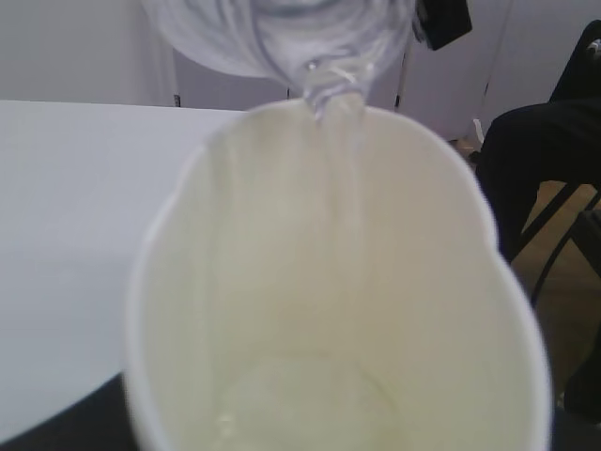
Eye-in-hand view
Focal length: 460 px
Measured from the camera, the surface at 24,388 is 23.7 cm away.
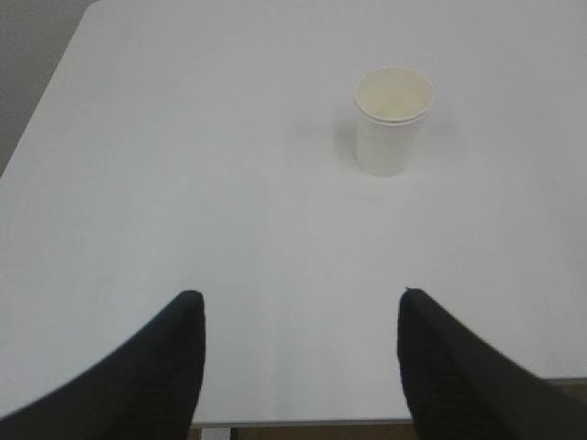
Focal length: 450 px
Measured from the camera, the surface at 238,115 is 51.2 cm away.
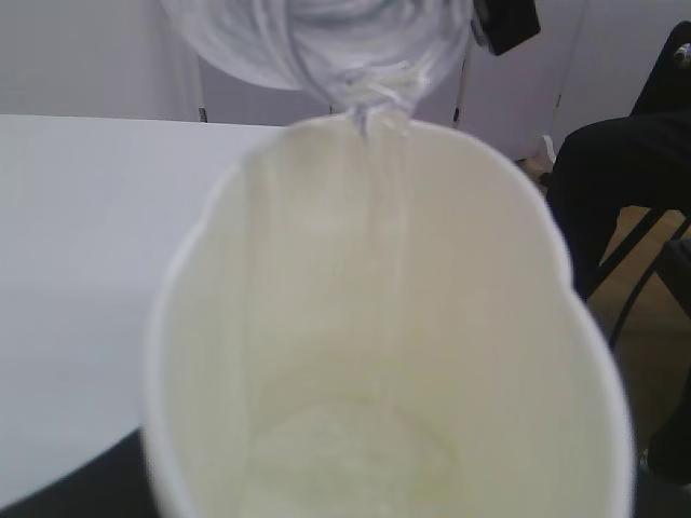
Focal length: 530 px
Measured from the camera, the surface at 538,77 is 177.7 cm away.
